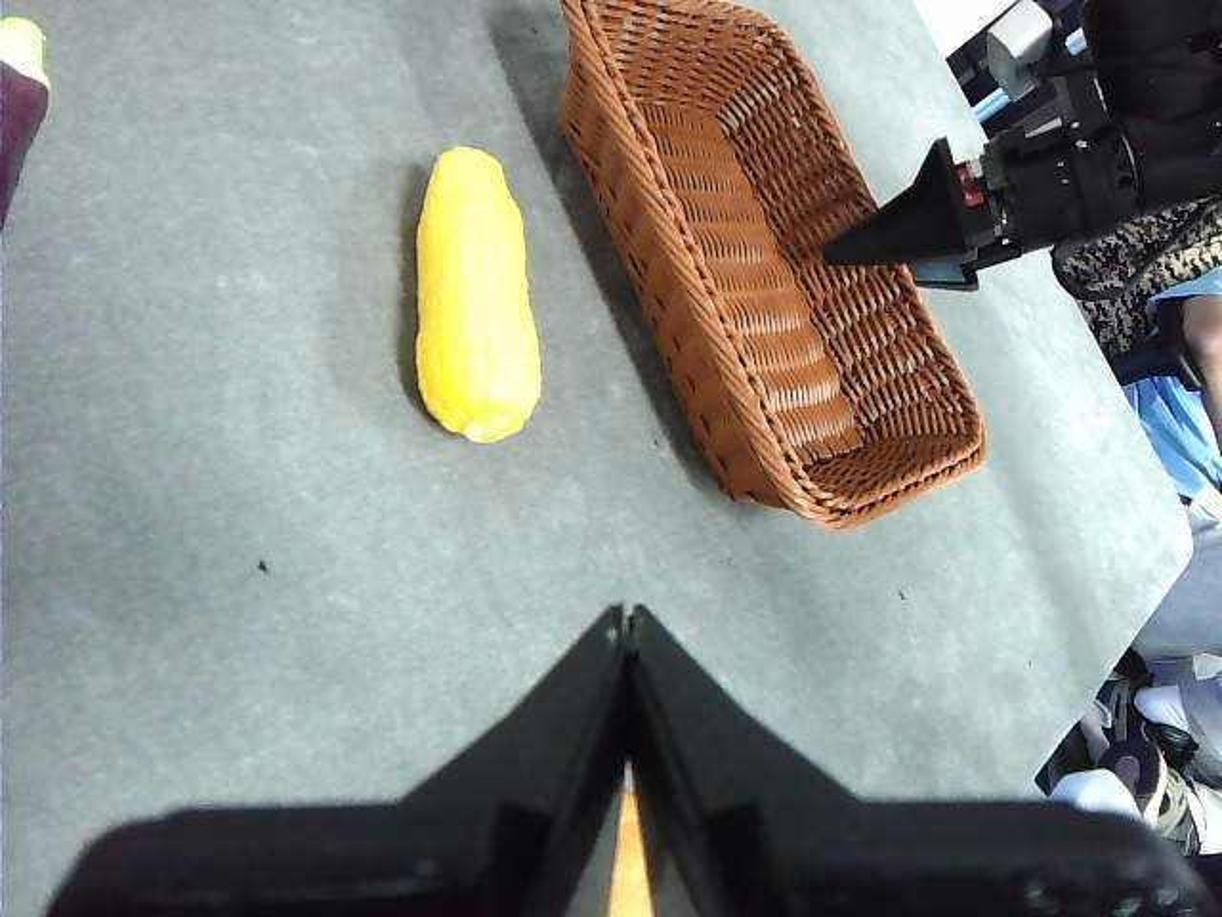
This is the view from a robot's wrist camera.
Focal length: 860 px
depth from camera for the corn @ <476, 291>
(in m) Round it.
Roughly 0.33 meters.
How wide is the corn @ <476, 291>, so I know how far to open the claw in m? Round it.
0.04 meters
